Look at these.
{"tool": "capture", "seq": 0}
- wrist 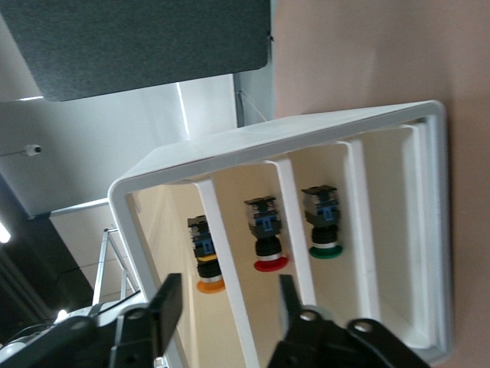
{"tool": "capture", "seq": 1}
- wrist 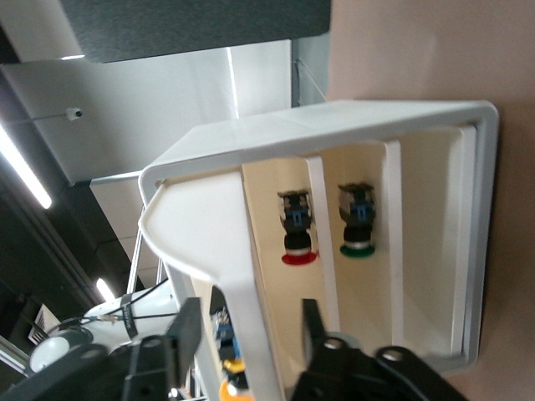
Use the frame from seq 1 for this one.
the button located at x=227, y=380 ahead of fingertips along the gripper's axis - 5 cm
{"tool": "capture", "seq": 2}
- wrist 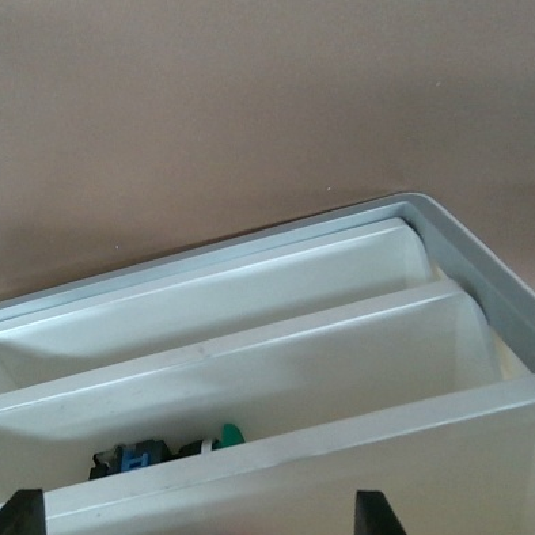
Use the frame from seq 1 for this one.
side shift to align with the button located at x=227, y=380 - 2 cm to the left
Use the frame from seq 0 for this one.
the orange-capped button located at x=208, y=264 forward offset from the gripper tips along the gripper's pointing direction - 14 cm
